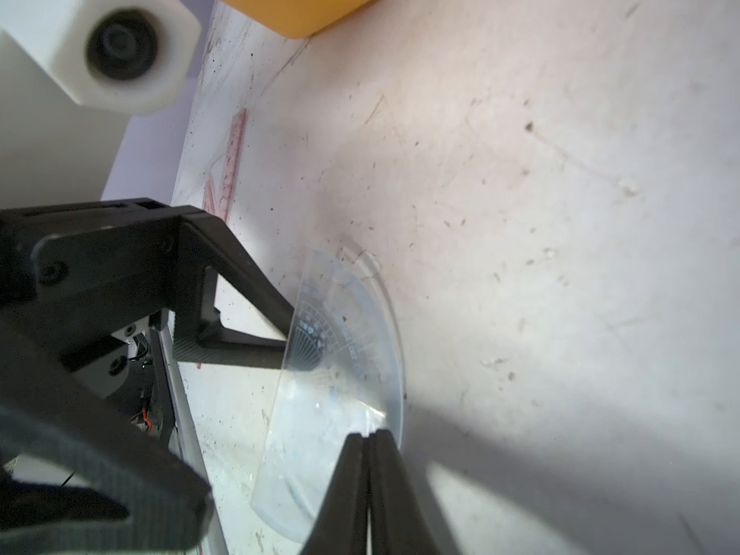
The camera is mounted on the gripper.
Query: what is distance of point (492, 154) to the camera
Tell me briefly.
Result: Around 8.4 centimetres.
Query: what is distance of point (312, 318) to the camera
Tell me briefly.
Result: Around 13.7 centimetres.
Query: what is distance of point (313, 90) to the camera
Tell me briefly.
Result: Around 17.0 centimetres.
Query: what is distance of point (447, 134) to the camera
Tell me briefly.
Result: Around 9.6 centimetres.
